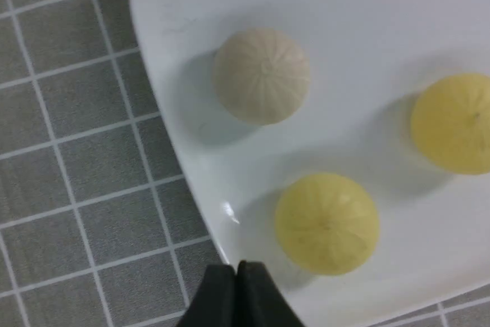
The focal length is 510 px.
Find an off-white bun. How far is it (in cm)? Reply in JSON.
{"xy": [262, 68], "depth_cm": 26.1}
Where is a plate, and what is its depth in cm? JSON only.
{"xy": [402, 22], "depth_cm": 30.2}
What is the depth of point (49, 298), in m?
0.31
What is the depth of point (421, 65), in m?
0.30
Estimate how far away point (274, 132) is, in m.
0.30
